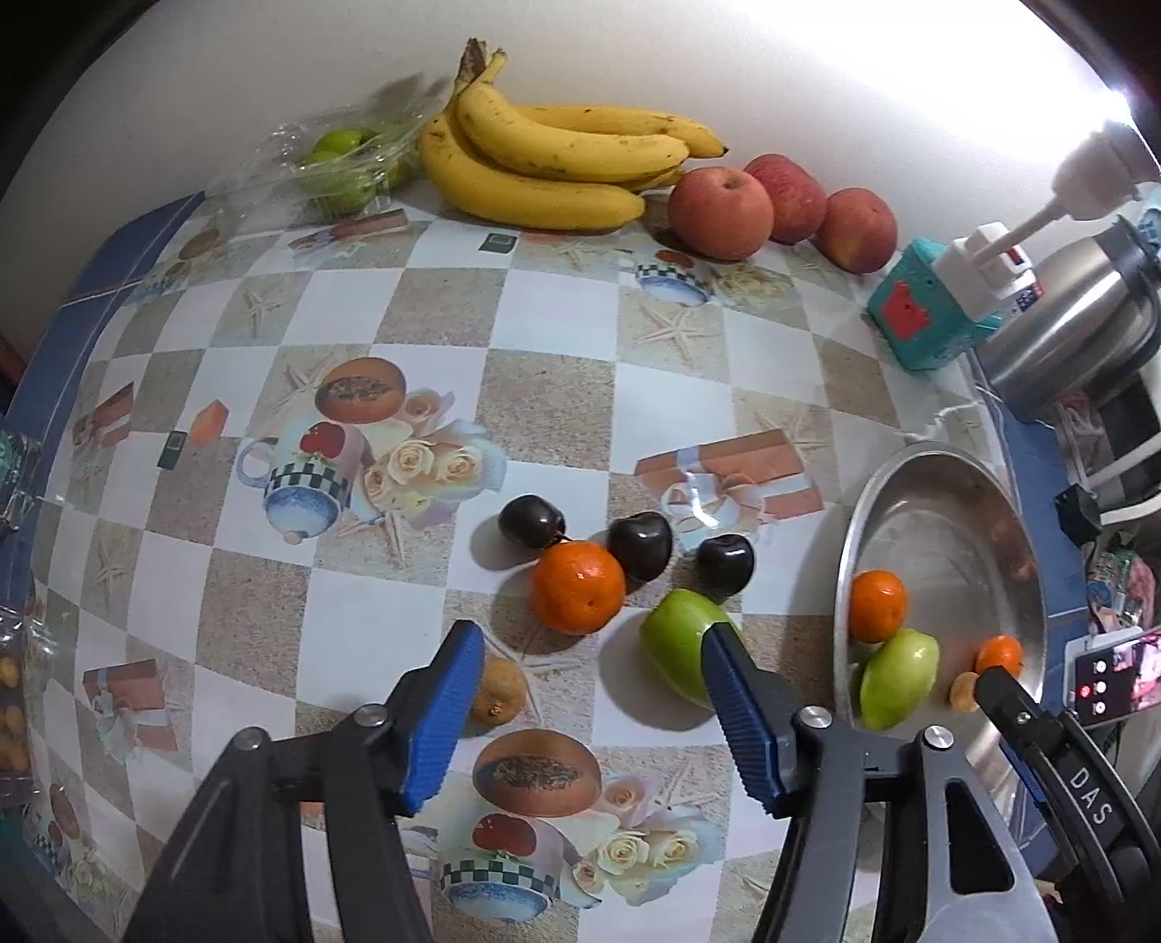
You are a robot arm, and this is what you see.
Which horizontal direction does the orange located at (578, 581) take toward the green fruit located at (900, 672) in this image, right or left?
right
Is the small brown round fruit located at (501, 692) positioned on the right or on the left of the teal box located at (925, 326), as seen in the image?
left
In the image, should the small brown round fruit located at (501, 692) move up or down to reach the teal box located at (925, 326)?
up
compared to the teal box located at (925, 326), is the small brown round fruit located at (501, 692) farther from or closer to the camera?
closer
Quick check: is the orange located at (578, 581) less than 2 cm wide? Yes or no?
no
To get the green fruit located at (900, 672) to the teal box located at (925, 326), which way does it have to go in the frame: down or up?
up
On screen, must the orange located at (578, 581) move down or up to reach the teal box located at (925, 326)?
up
If the robot picked up the teal box located at (925, 326) and carried it to the orange located at (578, 581), would that object end up farther from the camera or closer to it than where it started?
closer
